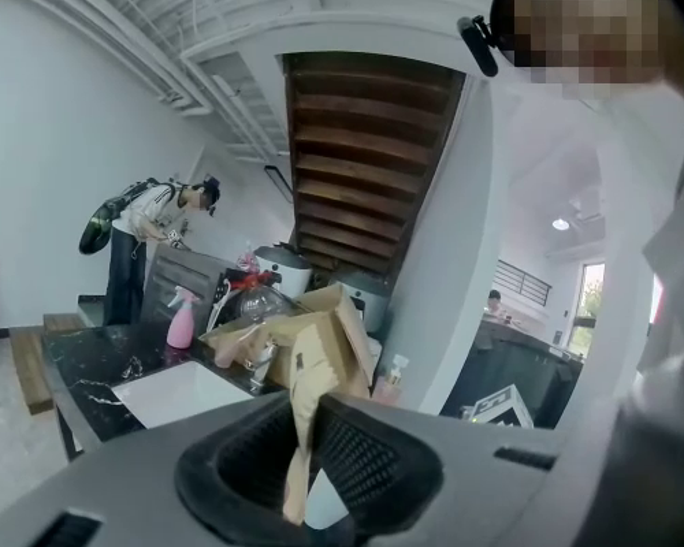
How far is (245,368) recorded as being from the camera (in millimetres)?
607

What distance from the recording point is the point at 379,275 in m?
2.817

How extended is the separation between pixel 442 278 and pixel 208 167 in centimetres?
302.8

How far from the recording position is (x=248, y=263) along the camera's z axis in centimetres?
116.2

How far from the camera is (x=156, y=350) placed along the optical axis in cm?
45.5

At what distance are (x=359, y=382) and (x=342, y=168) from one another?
188.9 centimetres

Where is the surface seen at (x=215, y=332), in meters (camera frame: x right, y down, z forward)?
(-0.534, 0.251, 0.750)

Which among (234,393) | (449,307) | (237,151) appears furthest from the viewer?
(237,151)

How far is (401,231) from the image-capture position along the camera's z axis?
7.600 ft

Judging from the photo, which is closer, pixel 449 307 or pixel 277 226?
pixel 449 307

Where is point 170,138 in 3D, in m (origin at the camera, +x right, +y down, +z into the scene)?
(-1.811, -1.583, 1.615)

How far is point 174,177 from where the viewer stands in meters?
1.855

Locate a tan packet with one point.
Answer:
[313,379]

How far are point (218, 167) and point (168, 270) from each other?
2433 mm

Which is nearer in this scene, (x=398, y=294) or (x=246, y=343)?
(x=246, y=343)

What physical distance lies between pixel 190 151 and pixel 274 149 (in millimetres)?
1091

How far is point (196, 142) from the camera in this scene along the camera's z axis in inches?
78.19

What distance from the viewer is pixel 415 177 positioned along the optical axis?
1.848m
